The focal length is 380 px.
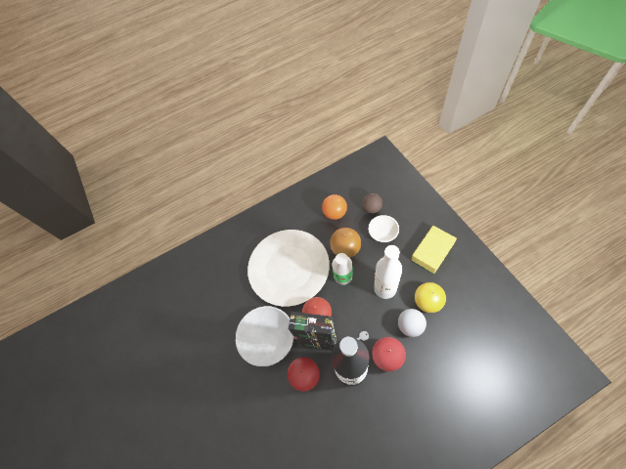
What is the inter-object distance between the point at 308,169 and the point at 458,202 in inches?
30.90

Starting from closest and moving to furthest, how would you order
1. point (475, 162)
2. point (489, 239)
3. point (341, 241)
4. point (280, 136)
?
point (341, 241) < point (489, 239) < point (475, 162) < point (280, 136)

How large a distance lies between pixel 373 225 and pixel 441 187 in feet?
3.228

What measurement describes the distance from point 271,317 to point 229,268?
0.647 feet

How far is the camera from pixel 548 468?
1337mm

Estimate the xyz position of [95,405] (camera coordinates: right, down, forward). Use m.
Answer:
(-0.543, 0.426, 0.944)

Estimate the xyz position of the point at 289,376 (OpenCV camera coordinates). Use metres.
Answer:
(-0.055, 0.329, 0.874)

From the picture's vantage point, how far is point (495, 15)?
4.896ft

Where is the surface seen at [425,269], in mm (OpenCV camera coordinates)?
(301, 92, 1008)

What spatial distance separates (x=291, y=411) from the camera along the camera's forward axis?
0.889m

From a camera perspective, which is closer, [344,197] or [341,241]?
[341,241]

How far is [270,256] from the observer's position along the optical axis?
3.525 ft

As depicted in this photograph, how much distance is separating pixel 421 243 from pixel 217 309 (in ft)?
1.882

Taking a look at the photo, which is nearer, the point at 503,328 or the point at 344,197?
the point at 503,328

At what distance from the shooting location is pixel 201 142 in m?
2.219

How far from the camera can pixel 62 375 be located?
3.236 ft

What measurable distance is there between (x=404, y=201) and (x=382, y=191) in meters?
0.071

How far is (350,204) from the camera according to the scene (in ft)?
3.705

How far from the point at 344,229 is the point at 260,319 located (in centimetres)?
32.5

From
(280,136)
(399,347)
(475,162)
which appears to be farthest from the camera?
(280,136)

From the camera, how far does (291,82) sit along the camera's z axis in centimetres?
236.6

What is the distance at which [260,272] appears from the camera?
1.050 m

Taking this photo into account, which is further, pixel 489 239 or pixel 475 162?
pixel 475 162
